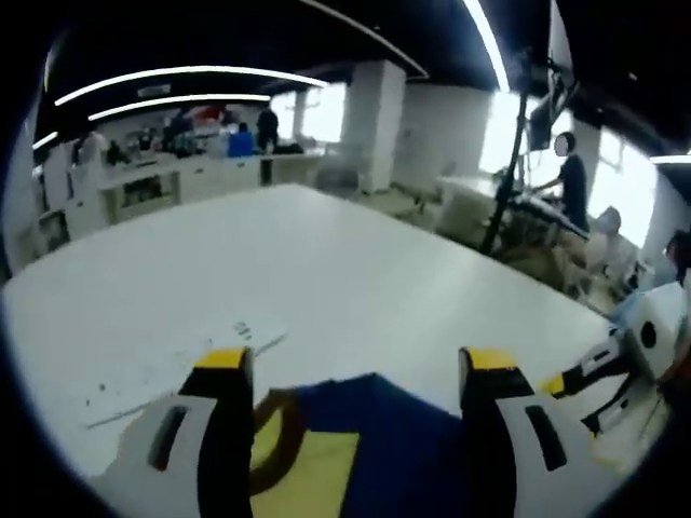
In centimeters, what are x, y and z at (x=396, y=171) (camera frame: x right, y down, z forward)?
(92.9, -179.5, 471.2)

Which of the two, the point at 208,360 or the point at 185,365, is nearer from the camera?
the point at 208,360

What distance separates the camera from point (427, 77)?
11.961 ft

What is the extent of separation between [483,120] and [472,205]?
2.844 m

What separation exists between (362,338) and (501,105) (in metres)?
4.864

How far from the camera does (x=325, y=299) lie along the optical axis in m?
0.296

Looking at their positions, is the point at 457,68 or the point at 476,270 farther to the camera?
the point at 457,68

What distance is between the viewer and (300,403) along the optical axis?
16.1cm

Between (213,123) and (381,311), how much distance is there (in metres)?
5.741

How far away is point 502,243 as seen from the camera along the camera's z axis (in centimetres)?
177.0

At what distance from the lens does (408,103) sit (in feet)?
13.437

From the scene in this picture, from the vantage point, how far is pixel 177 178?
1448 millimetres

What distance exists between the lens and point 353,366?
0.210 meters

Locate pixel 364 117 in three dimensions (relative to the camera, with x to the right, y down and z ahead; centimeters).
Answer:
(19.8, -259.8, 382.1)

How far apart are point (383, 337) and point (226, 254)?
0.957 feet

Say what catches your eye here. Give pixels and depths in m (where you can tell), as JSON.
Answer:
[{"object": "collar", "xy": [271, 421], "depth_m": 0.139}, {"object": "strip", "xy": [184, 372]}]

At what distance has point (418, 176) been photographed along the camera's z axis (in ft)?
14.652

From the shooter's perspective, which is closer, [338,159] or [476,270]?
[476,270]
